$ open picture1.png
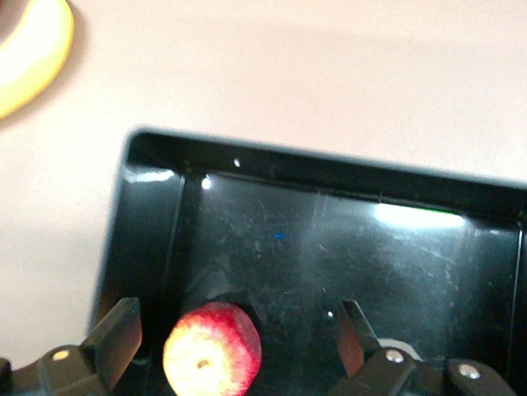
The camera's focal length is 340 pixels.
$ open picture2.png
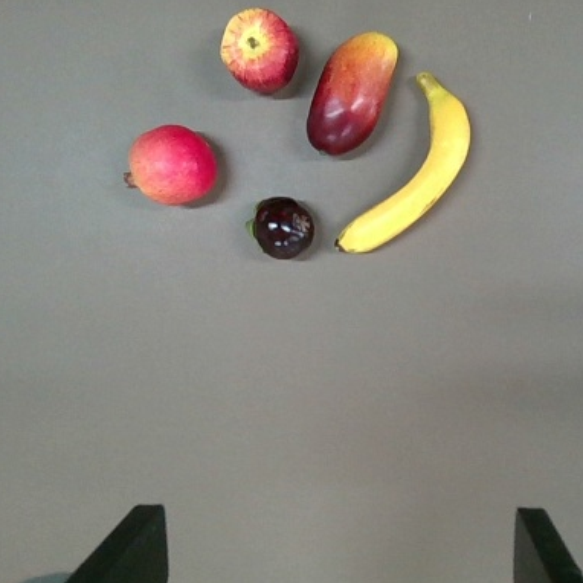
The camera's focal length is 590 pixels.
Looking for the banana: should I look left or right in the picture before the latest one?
Left.
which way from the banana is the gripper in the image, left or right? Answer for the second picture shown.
Left.
